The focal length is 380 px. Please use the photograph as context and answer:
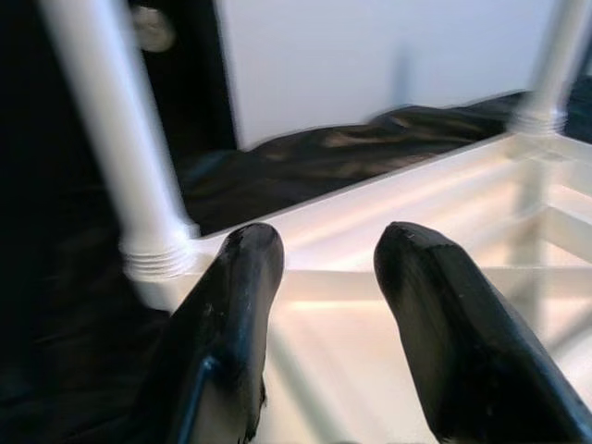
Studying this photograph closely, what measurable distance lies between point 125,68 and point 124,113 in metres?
0.023

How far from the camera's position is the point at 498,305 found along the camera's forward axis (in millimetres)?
63

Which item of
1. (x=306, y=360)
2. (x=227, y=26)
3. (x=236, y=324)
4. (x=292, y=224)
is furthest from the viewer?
(x=227, y=26)

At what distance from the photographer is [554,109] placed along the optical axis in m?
0.433

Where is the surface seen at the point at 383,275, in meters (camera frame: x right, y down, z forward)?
(0.021, 0.014, 0.097)

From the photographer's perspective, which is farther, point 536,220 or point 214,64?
point 214,64

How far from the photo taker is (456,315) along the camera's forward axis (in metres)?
0.062

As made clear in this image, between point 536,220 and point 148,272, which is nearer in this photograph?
point 148,272

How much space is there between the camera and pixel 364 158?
0.519m

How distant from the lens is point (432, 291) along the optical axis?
0.069 m

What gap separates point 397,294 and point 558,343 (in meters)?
0.199

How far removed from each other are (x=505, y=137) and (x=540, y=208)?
0.469 feet

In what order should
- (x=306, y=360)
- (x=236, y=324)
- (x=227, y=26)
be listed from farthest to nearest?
(x=227, y=26), (x=306, y=360), (x=236, y=324)

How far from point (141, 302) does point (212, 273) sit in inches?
10.33

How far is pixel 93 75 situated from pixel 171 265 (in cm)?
12.4

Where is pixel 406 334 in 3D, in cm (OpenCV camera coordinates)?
(2.3, 2.5, 8.3)

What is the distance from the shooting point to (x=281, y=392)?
21.0 centimetres

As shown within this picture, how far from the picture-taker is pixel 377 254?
0.330 feet

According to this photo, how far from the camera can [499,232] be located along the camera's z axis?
1.082ft

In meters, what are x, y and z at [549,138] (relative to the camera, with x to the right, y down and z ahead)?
(0.286, -0.098, 0.432)

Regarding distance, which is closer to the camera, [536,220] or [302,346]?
[302,346]

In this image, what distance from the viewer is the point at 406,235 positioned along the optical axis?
0.084 m

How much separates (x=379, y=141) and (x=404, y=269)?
0.500 metres
